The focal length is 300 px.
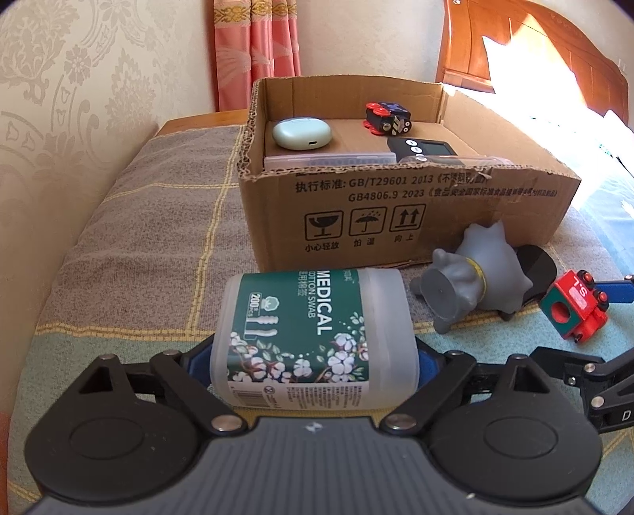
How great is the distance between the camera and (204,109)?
0.66 meters

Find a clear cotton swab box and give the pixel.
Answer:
(313, 337)

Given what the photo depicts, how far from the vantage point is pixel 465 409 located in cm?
5.8

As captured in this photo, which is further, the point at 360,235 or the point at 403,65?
the point at 403,65

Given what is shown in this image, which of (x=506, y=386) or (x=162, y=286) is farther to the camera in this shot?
(x=162, y=286)

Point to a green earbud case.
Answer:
[302,134]

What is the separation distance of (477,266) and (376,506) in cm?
14.2

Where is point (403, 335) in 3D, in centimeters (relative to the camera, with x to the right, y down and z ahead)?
(3.6, 2.8, 11.2)

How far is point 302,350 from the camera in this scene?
10.9cm

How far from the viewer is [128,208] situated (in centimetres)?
22.7

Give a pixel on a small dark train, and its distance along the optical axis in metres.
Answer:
[386, 117], 0.293 metres

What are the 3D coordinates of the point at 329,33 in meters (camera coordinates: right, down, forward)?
(0.074, -1.049, 1.027)

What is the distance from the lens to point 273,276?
5.20 inches

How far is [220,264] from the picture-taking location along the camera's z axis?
19.5cm

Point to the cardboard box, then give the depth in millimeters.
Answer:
[396,206], 153 millimeters

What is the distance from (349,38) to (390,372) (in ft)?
4.74

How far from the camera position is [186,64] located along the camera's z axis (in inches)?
19.15

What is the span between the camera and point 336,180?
0.14 m

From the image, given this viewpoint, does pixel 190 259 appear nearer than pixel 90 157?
Yes

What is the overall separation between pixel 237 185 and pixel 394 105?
0.22 metres

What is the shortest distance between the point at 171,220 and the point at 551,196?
299 mm

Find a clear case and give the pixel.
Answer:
[329, 161]
